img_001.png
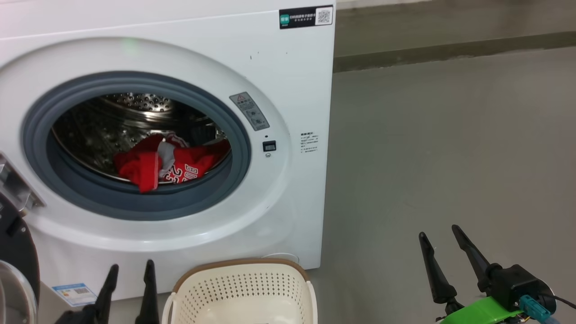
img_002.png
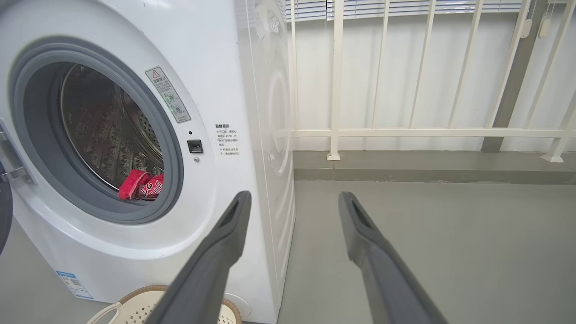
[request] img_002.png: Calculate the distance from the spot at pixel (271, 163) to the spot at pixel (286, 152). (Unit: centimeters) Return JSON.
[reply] {"result_cm": 21.6}
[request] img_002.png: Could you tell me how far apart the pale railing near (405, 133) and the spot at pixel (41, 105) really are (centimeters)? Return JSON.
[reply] {"result_cm": 138.9}
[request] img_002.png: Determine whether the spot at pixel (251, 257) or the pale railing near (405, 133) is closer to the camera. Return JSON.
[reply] {"result": "spot at pixel (251, 257)"}
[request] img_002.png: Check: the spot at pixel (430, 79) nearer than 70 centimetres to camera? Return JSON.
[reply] {"result": false}
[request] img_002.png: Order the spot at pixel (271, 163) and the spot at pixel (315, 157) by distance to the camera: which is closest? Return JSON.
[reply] {"result": "spot at pixel (271, 163)"}
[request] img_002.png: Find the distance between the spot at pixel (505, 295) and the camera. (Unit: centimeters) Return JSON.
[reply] {"result_cm": 57.2}
